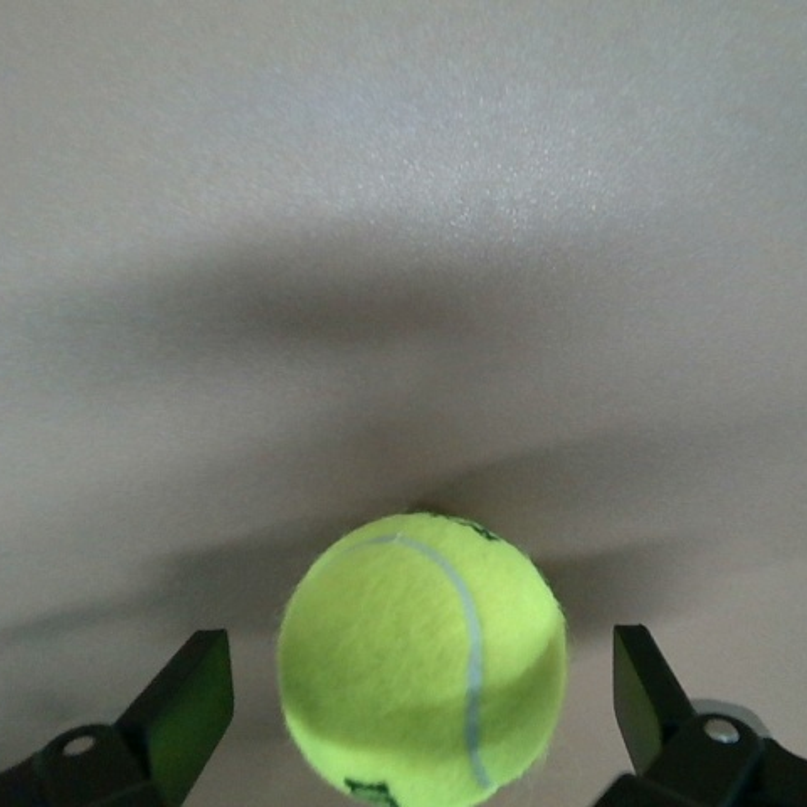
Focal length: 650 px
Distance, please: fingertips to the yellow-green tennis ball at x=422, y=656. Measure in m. The straight-line distance between the gripper tips and the yellow-green tennis ball at x=422, y=656 is 0.036 metres.
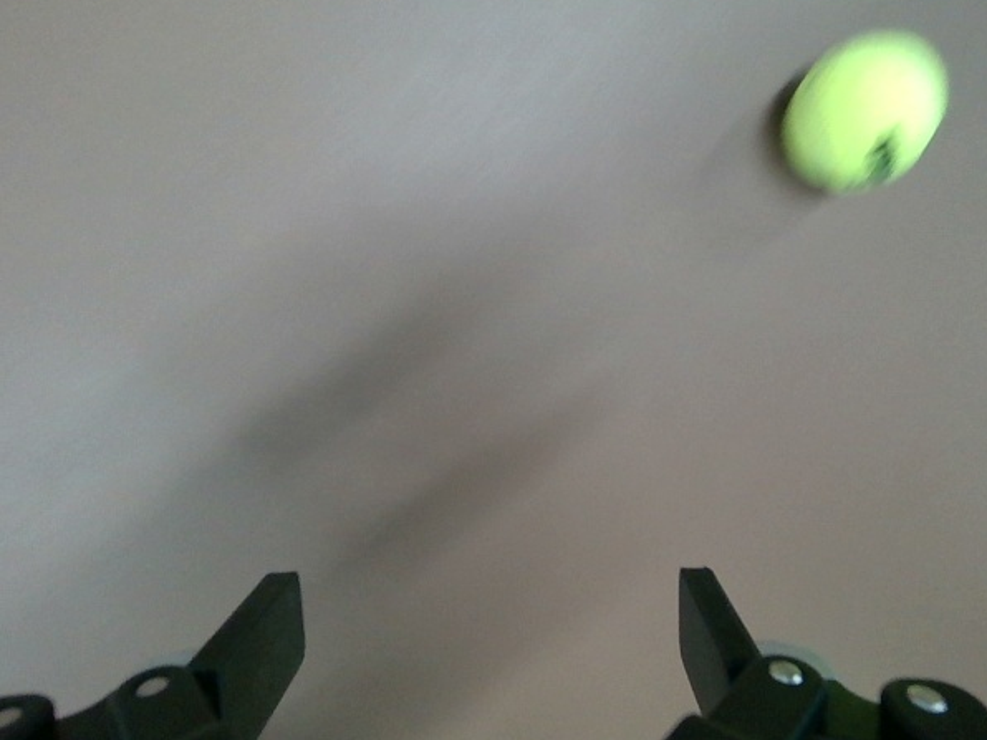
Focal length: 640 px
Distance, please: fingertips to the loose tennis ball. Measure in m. The straight-line distance between the gripper tips and the loose tennis ball is 0.268 metres.
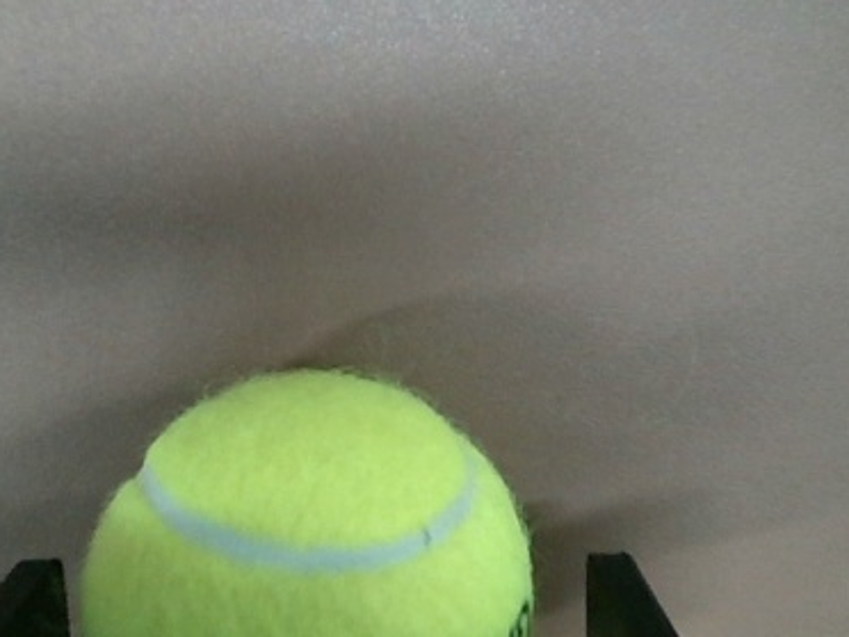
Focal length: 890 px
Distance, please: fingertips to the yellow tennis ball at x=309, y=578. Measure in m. The straight-line distance between the gripper tips and the yellow tennis ball at x=309, y=578 is 0.057 metres.
